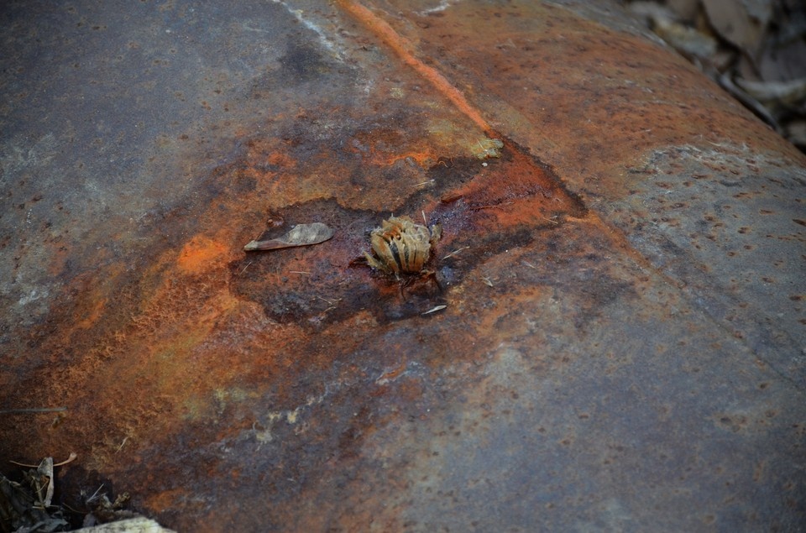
- Report the longest visible dimension of the brown leaf fragment seen at 294,237. Answer in millimetres.
- Approximately 46 millimeters
- i need the depth for the brown leaf fragment seen at 294,237
Answer in millimetres.
- Approximately 544 millimeters
